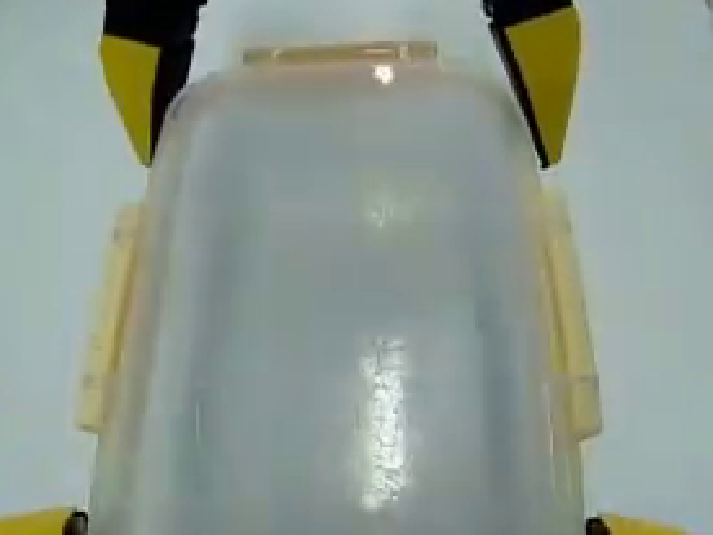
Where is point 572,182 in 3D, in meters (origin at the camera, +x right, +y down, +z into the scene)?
(0.094, -0.037, 0.224)

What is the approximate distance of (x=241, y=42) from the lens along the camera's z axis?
279 mm

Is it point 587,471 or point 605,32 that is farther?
point 605,32

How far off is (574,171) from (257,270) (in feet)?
0.48

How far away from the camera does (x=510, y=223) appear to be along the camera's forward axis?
0.565ft

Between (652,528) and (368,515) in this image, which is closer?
(652,528)

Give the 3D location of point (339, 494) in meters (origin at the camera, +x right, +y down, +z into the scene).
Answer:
(-0.004, 0.058, 0.132)

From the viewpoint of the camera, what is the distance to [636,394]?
179mm

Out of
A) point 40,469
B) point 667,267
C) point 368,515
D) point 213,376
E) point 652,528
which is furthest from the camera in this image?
point 667,267

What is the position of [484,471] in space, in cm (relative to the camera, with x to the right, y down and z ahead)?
(3.3, 5.3, 13.3)

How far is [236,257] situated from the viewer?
172 millimetres

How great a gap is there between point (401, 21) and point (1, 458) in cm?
29.0

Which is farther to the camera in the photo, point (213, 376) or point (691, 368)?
point (691, 368)

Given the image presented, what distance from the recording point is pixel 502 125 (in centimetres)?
18.6

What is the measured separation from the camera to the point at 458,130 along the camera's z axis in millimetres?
188

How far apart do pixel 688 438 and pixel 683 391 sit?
0.060 ft

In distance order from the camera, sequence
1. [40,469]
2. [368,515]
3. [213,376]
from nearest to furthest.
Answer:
[368,515]
[213,376]
[40,469]

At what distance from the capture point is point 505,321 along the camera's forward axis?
15.5 centimetres

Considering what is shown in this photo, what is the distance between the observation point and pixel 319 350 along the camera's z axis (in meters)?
0.16

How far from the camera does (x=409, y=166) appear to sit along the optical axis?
0.605 feet

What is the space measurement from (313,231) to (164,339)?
58 mm

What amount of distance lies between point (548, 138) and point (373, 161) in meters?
0.06

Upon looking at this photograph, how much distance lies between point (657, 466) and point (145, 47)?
0.22 metres
